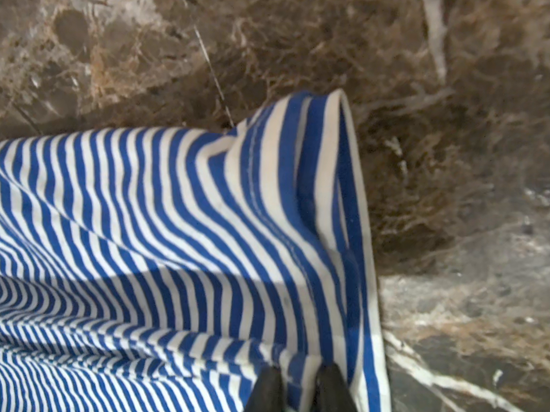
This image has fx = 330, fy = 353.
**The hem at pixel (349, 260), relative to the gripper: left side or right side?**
The hem at pixel (349, 260)? right.

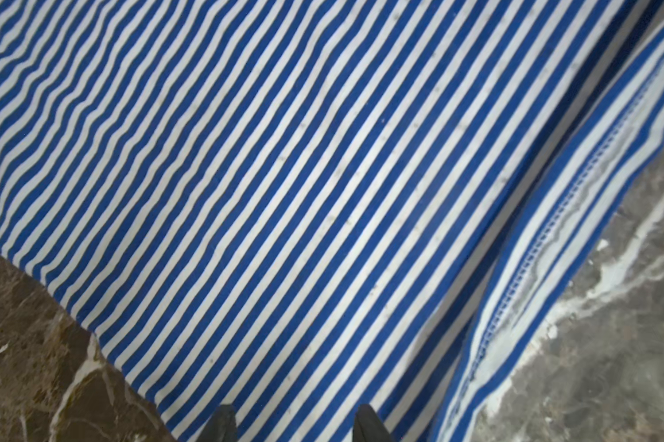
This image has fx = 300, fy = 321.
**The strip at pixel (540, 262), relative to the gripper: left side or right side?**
The strip at pixel (540, 262)? right.

